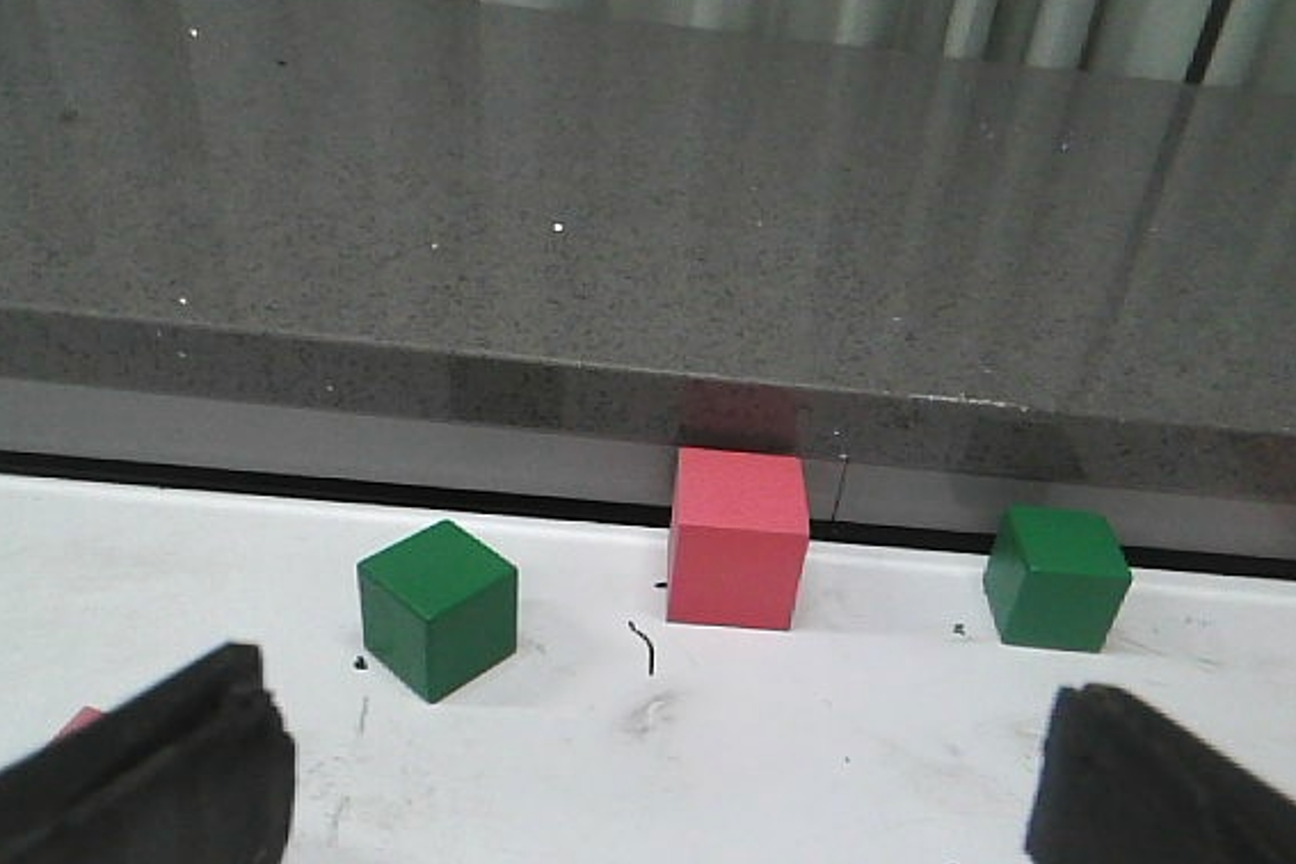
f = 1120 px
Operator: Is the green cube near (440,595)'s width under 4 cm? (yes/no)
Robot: No.
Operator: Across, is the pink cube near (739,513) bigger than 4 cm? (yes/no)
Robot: Yes.
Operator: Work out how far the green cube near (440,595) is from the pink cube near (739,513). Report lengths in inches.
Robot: Roughly 5.3 in.
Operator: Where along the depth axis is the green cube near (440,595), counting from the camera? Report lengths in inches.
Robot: Roughly 17.9 in.
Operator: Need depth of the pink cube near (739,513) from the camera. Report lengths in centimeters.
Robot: Roughly 50.0 cm.
